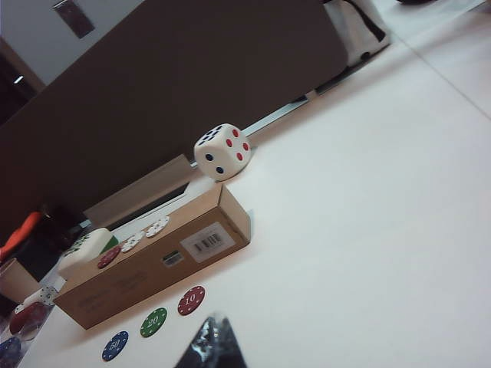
Query: To get the green chip at x=156, y=318 to the horizontal middle of the wrist-camera image, which way does it need to be moved sideways?
A) left B) right
Result: B
Query: fingertips past the green chip at x=156, y=318 after moving the gripper 4.1 inches forward?
A) Yes B) No
Result: B
Query: Is the red chip at x=189, y=302 too far for the gripper's fingertips, given they can travel 9 inches at most?
A) Yes B) No
Result: A
